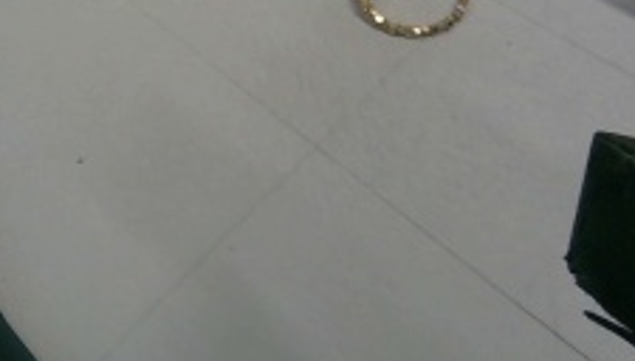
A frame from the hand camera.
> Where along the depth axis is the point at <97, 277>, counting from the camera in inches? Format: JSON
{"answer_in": 7.4}
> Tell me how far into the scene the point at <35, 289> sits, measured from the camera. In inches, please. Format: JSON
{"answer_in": 7.3}
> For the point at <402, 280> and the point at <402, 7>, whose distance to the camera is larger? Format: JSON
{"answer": "point at <402, 7>"}
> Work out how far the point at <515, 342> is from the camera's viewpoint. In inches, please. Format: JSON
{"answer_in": 7.4}
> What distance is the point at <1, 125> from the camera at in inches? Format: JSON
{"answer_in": 8.2}
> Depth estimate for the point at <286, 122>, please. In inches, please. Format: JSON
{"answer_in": 8.4}
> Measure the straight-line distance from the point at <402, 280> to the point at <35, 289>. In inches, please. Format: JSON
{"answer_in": 4.5}
